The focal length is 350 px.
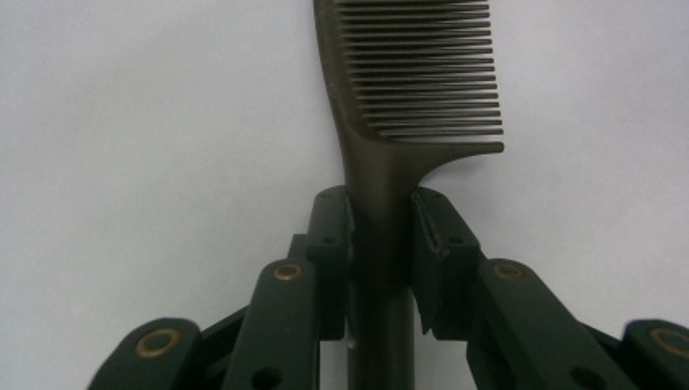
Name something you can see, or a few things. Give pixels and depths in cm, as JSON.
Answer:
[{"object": "dark comb", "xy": [382, 187], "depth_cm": 8.6}]

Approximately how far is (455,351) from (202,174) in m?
0.094

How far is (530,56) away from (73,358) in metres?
0.172

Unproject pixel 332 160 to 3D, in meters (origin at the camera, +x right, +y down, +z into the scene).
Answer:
(-0.004, -0.011, 0.111)

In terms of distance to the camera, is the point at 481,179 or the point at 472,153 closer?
the point at 472,153

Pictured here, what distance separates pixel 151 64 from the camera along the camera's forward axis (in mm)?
108

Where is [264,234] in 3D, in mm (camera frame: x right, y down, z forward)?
(-25, 12, 109)

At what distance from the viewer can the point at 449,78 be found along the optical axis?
9.2cm

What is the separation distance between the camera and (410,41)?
0.090 meters

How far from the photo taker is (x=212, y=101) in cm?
10.9

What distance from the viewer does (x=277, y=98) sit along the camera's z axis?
110 millimetres

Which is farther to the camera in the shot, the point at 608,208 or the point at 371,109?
the point at 608,208

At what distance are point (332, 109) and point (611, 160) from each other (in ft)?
0.311

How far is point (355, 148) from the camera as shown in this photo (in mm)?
86

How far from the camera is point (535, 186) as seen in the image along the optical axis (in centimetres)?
11.5

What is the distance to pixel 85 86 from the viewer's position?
0.349ft

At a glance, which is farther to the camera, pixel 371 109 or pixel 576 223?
pixel 576 223

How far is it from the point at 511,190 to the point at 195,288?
10.4 centimetres
